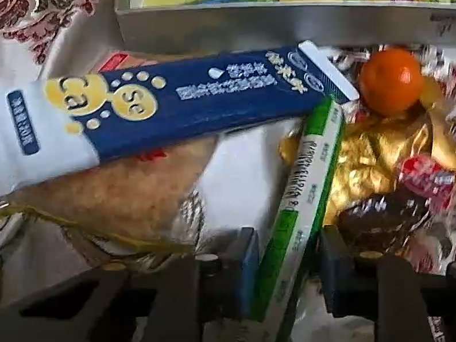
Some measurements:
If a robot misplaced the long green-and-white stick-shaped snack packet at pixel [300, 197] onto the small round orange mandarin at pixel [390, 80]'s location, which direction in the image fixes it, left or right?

Left

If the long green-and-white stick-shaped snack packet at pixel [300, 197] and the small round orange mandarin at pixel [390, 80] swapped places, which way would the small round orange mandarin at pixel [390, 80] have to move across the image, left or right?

Left

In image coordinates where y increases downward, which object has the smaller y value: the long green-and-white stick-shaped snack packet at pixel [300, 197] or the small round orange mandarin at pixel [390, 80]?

The small round orange mandarin

